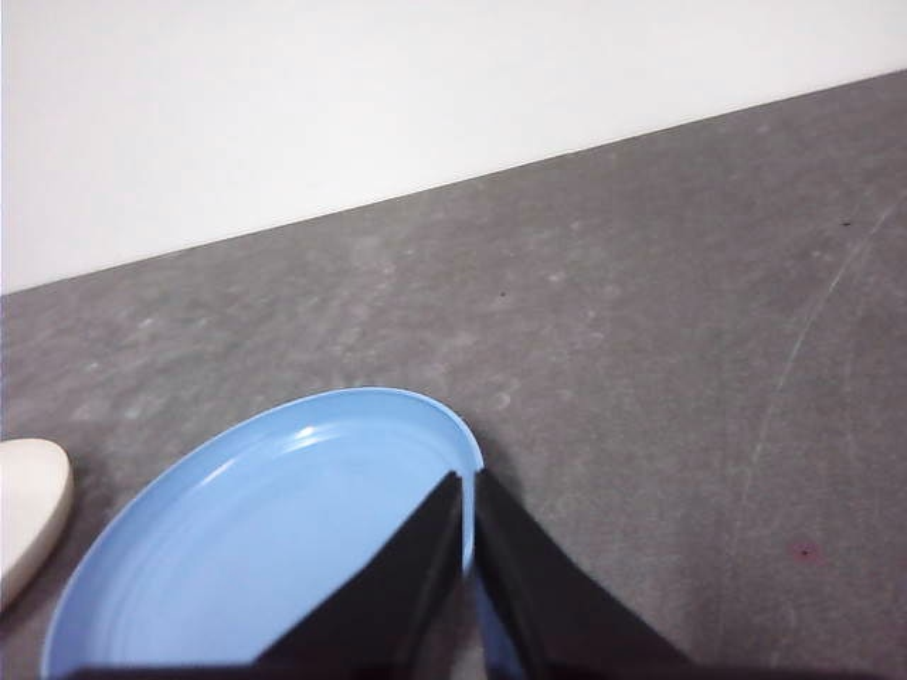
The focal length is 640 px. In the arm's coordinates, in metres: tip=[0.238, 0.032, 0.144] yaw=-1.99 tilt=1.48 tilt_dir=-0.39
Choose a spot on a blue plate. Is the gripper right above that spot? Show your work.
Blue plate: pixel (231, 546)
Going straight down, the gripper lands: below the image
Gap right in the image ≈ -0.161 m
Gap up in the image ≈ 0.141 m
Image right, in the arm's axes = (cos(yaw), sin(yaw)) = (cos(-1.99), sin(-1.99)) = (-0.407, -0.913)
Image up, in the arm's axes = (-sin(yaw), cos(yaw)) = (0.913, -0.407)
Move = gap right * image right + gap up * image up = -0.161 * (-0.407, -0.913) + 0.141 * (0.913, -0.407) = (0.194, 0.090) m
New position = tip + move = (0.238, 0.032) + (0.194, 0.090) = (0.432, 0.122) m
Distance to move = sqrt(0.194^2 + 0.090^2) = 0.214 m
Lined up (within 0.02 m)? 0.214 >= 0.02, so no
